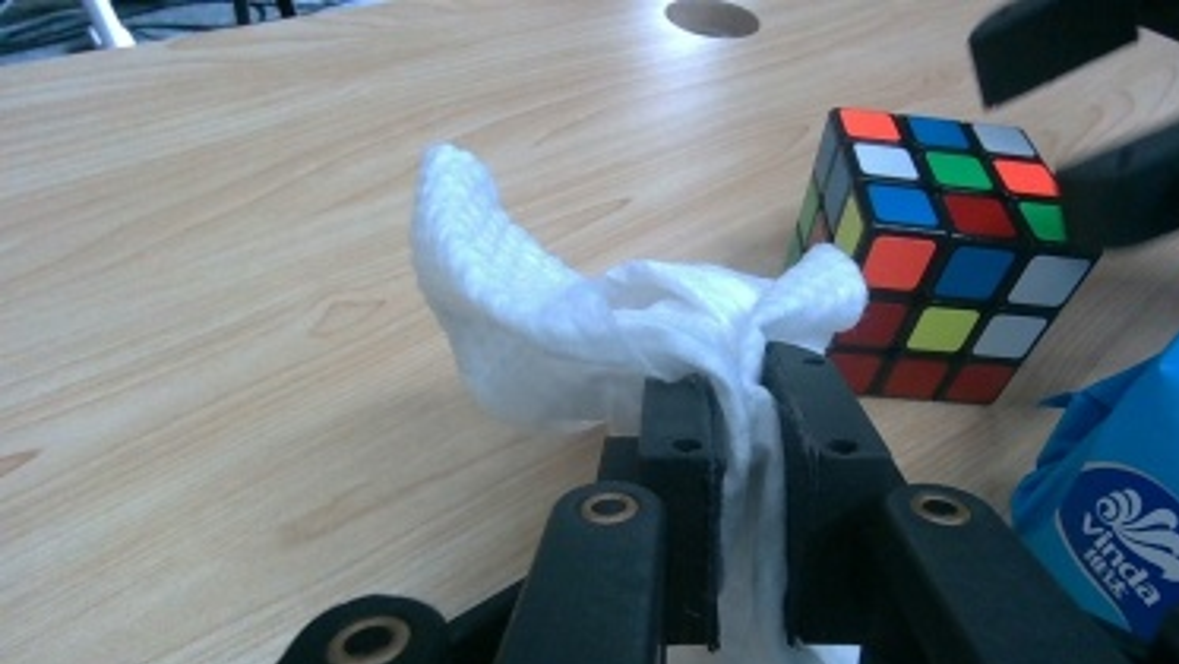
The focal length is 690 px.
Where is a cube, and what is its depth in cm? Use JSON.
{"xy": [934, 197], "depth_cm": 16.0}
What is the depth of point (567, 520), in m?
0.07
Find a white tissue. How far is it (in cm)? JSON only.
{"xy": [561, 336], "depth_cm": 10.9}
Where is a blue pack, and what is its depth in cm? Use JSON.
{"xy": [1174, 507], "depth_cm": 11.7}
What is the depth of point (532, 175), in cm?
24.6
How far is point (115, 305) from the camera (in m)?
0.19
